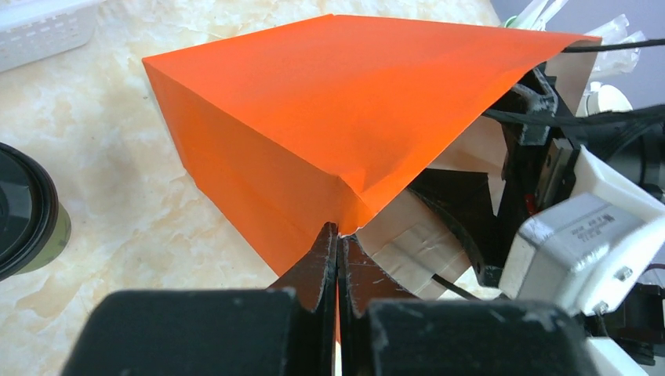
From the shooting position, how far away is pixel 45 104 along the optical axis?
0.310m

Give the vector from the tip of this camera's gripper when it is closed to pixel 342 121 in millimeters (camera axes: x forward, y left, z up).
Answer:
(14, -2, 51)

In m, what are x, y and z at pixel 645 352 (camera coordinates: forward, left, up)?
(0.364, -0.333, -0.178)

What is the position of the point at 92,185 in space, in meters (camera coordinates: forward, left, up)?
(0.310, 0.227, 0.003)

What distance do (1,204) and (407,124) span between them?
8.98 inches

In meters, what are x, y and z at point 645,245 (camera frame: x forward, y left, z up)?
(0.113, -0.104, -0.019)

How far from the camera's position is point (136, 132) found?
33.6cm

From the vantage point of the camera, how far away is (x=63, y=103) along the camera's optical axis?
316 mm

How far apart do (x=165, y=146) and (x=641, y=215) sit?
0.367m

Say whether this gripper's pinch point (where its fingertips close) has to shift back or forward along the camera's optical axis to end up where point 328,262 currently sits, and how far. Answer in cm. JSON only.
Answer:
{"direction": "back", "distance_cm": 5.1}

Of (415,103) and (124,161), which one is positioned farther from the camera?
(124,161)

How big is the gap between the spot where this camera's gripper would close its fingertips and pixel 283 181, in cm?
3.9

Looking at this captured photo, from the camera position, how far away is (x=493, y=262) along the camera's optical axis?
0.661 ft

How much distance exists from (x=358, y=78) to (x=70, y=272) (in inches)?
11.50

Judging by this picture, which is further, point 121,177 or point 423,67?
point 121,177

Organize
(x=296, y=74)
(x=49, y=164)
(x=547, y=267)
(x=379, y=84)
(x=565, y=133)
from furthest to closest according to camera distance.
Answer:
(x=49, y=164) → (x=296, y=74) → (x=379, y=84) → (x=565, y=133) → (x=547, y=267)

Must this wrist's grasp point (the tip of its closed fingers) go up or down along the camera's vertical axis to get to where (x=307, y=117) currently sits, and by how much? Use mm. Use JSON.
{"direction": "up", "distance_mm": 55}

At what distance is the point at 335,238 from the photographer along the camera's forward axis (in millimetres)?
123

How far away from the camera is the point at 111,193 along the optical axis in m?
0.315

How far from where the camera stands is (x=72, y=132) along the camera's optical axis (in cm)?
31.3

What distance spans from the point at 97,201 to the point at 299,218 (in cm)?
24.3

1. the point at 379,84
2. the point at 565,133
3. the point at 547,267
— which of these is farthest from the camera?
the point at 379,84

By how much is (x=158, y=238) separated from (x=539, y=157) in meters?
0.321

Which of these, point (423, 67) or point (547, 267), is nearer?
point (547, 267)

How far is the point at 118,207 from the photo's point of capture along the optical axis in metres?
0.314

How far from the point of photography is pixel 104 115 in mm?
328

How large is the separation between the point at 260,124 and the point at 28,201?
5.83 inches
